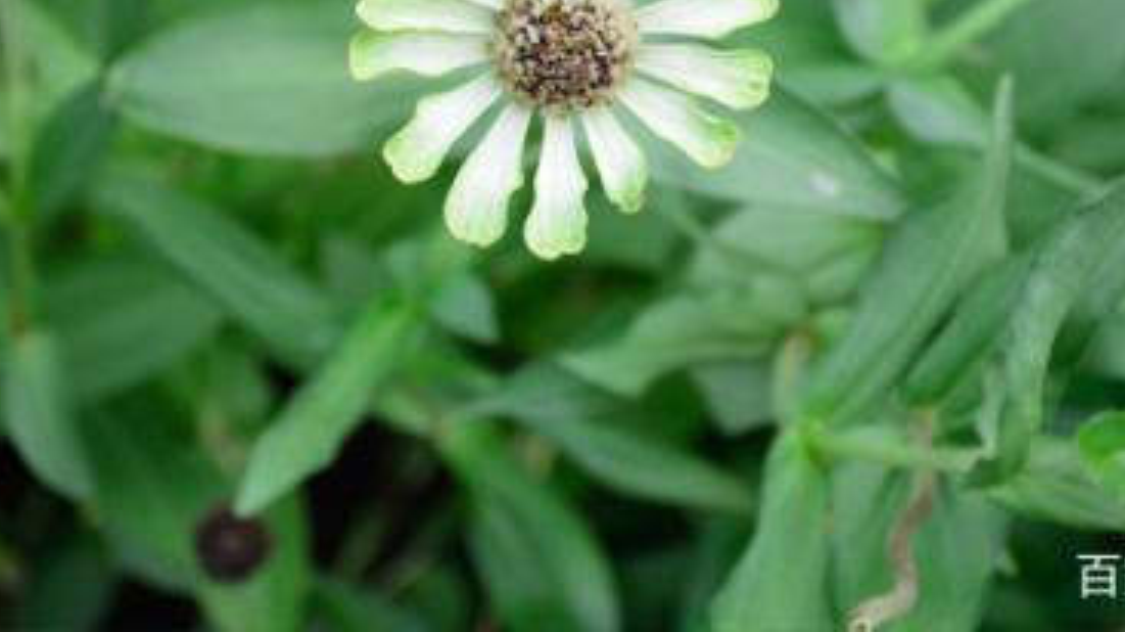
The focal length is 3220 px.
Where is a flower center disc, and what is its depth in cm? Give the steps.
Position in the image: (565, 47)
Opposite edges: (495, 56), (633, 38)
Apparent size = sqrt((633 - 495)^2 + (56 - 38)^2) = 139 px
Actual size ≈ 1.9 cm
Depth = focal length * actual size / apparent size = 3220 * 1.9 / 139 = 44.0 cm
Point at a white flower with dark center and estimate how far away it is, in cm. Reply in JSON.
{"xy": [559, 41], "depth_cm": 43.2}
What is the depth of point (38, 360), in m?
0.56
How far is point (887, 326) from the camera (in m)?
0.48
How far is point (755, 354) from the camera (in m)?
0.53
